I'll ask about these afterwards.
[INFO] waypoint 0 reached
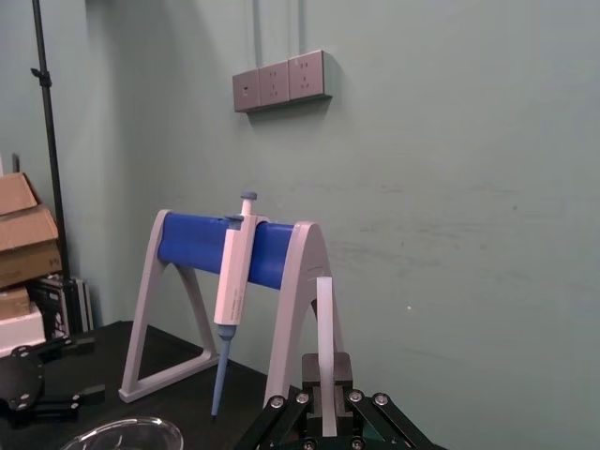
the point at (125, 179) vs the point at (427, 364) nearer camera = point at (427, 364)
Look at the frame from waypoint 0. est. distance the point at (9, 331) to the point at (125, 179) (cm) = 77.5
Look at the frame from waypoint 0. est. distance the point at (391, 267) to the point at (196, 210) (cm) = 61.4
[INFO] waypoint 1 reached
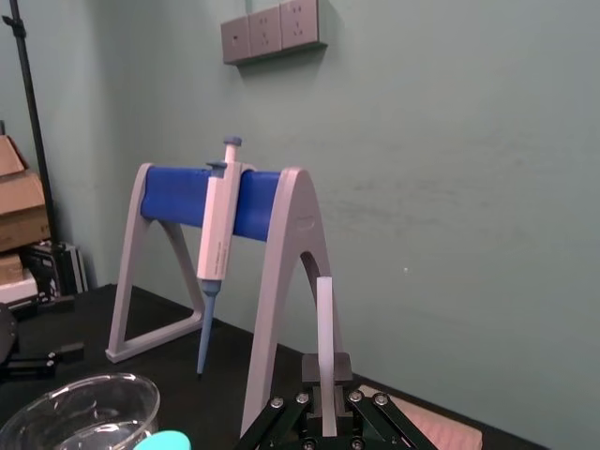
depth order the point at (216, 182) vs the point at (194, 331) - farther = point at (194, 331)
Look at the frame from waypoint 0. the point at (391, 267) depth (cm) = 73.8
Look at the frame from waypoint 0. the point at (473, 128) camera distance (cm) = 61.9
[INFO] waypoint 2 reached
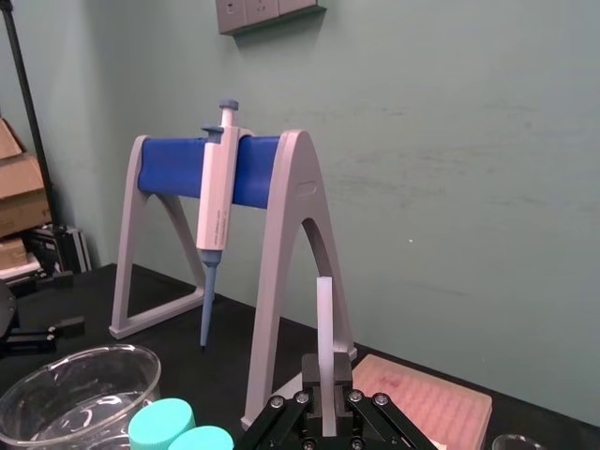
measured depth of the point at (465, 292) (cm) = 65.7
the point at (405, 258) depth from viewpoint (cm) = 70.9
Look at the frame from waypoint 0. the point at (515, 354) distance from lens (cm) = 62.1
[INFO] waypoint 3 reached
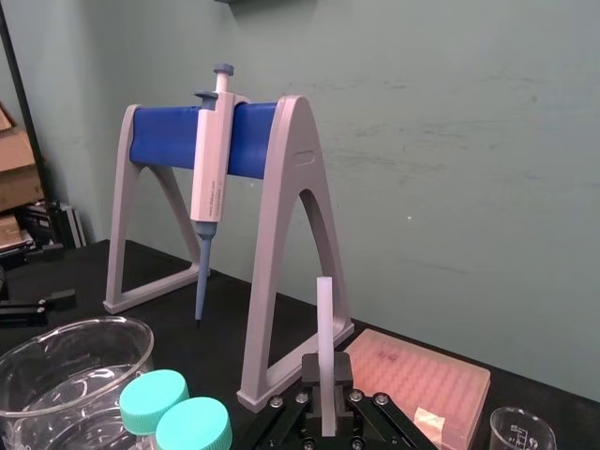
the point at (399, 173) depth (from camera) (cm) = 67.2
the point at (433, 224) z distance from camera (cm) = 66.2
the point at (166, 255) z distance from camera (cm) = 70.6
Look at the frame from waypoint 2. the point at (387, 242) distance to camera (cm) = 72.4
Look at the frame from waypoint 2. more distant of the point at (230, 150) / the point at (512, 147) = point at (512, 147)
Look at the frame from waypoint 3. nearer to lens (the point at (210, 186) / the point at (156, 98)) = point at (210, 186)
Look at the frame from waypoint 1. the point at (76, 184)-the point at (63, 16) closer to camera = point at (63, 16)
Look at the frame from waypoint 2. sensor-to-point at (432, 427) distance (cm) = 28.0
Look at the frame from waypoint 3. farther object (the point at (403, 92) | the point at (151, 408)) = point at (403, 92)
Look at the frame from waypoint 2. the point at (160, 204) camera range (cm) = 117.3
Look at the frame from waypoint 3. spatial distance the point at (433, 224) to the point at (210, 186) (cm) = 45.4
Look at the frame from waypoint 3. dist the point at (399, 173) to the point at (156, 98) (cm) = 74.0
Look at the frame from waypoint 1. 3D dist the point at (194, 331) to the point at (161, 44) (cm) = 82.1
